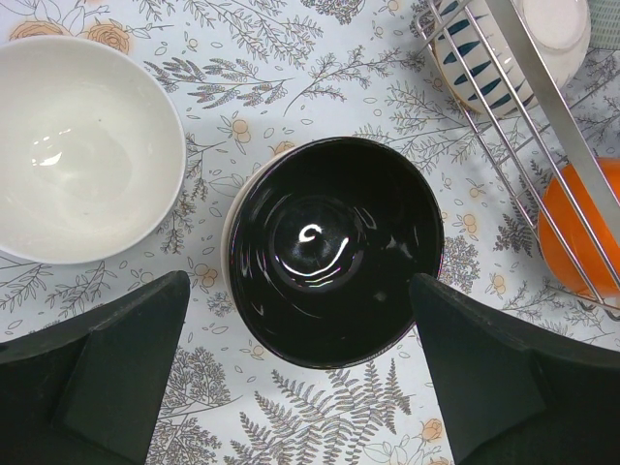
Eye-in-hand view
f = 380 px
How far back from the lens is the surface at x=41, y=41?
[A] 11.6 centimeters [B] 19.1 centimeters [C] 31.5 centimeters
B
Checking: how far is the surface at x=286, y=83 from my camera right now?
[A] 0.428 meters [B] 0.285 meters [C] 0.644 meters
B
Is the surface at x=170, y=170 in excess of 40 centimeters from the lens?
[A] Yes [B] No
B
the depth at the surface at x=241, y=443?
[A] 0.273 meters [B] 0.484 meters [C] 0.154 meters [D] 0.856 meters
A
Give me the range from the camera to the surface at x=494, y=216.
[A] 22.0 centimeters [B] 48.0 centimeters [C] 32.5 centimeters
C
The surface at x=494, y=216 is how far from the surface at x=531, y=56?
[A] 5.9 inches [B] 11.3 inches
A
